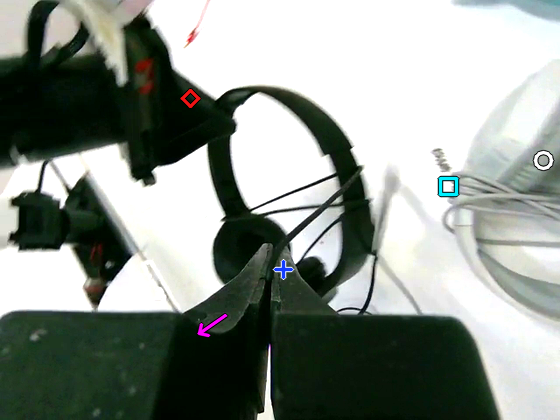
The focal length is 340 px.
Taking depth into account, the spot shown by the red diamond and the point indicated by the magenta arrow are 23.0 centimetres apart.
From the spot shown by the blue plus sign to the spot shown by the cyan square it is 29.5 centimetres.
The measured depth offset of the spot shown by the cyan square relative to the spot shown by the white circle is 10.8 centimetres.
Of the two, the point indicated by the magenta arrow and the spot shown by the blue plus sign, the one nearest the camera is the point indicated by the magenta arrow.
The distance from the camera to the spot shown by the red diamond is 24.2 centimetres.
